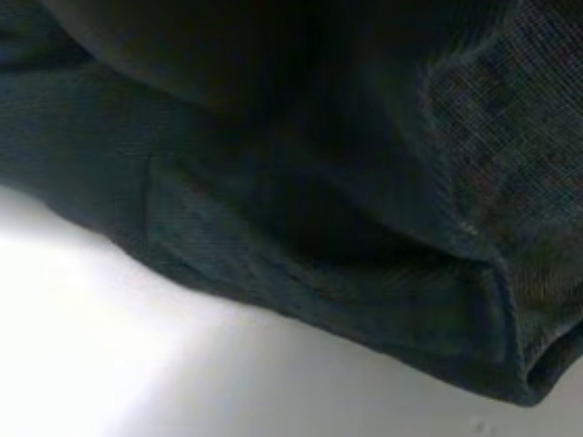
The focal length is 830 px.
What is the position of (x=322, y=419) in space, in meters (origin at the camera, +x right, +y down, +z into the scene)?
(0.005, 0.027, 0.114)

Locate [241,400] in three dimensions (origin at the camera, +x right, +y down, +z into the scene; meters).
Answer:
(-0.006, 0.024, 0.116)

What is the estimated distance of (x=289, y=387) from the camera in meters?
0.12

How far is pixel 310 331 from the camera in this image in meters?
0.12

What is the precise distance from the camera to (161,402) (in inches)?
4.56

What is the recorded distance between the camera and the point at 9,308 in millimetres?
122

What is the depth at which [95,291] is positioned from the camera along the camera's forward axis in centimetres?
12.3

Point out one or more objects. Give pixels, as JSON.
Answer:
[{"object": "shorts", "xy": [529, 149]}]

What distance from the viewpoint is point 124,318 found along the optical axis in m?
0.12

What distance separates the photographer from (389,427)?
11.4 cm

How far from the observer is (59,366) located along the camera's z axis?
11.8 centimetres
